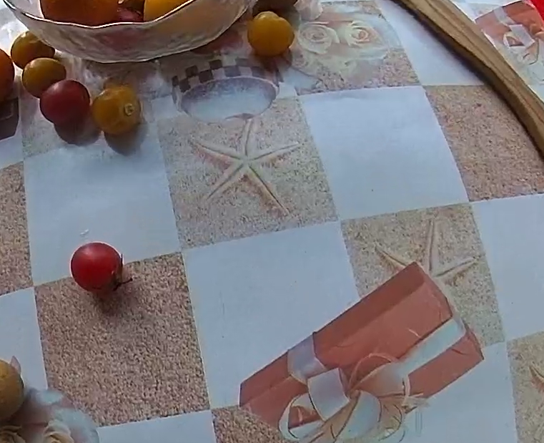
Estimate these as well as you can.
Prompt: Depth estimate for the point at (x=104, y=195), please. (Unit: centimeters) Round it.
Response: 18 centimeters.

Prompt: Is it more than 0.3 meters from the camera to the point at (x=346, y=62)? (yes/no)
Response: No.

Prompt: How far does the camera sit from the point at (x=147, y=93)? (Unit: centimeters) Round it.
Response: 20 centimeters.

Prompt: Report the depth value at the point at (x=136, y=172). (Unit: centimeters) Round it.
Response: 19 centimeters.

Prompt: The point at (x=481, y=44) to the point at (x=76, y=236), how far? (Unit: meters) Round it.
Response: 0.23 meters.

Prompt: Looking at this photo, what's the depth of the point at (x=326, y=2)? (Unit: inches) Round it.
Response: 9 inches.

